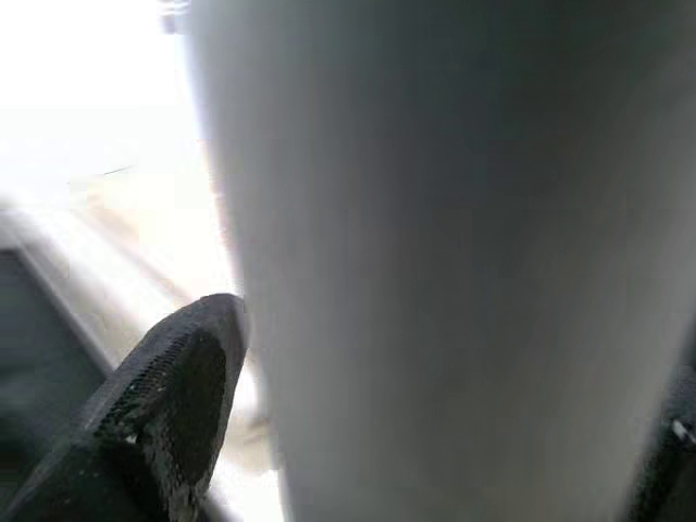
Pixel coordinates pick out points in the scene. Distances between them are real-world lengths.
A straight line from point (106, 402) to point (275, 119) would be 4.6 cm long.
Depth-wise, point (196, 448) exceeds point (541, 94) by 2.8 cm.
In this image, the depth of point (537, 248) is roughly 4.6 cm.
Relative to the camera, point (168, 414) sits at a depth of 6.1 cm.
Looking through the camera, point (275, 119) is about 6.2 cm away.
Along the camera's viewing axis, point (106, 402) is 6.2 cm out.
